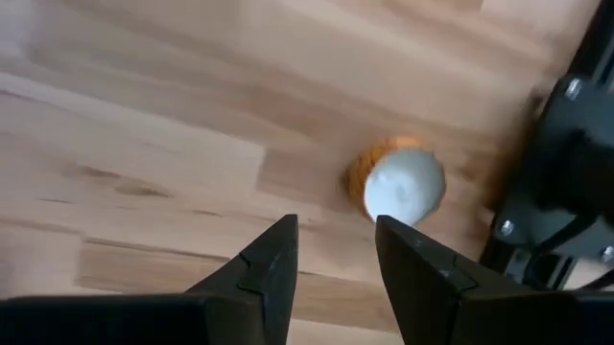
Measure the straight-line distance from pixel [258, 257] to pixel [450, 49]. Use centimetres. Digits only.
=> 22
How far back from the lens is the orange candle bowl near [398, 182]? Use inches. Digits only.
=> 8
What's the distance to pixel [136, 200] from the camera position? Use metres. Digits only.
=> 0.22
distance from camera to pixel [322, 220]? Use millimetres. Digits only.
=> 245
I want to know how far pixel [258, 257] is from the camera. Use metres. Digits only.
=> 0.07
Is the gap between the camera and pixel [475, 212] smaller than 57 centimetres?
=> Yes.
